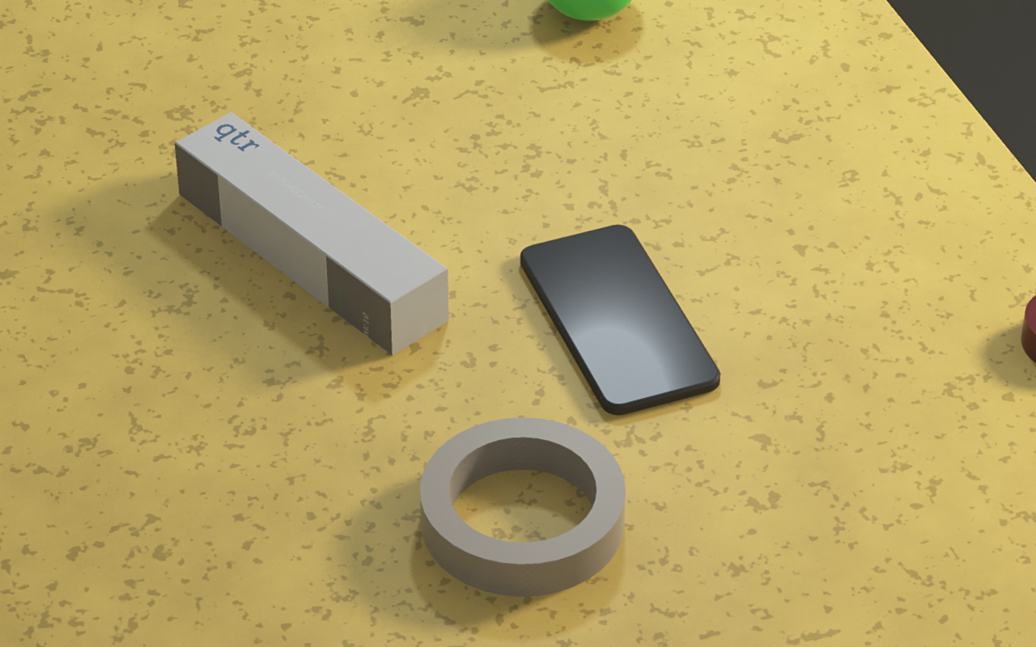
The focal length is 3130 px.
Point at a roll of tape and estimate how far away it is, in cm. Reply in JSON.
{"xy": [528, 559], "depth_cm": 156.8}
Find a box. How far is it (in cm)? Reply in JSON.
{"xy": [313, 233], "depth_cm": 172.9}
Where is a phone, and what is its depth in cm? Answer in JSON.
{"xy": [619, 319], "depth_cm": 172.4}
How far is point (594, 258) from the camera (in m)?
1.762
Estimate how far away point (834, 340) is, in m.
1.724
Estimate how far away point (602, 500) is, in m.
1.599
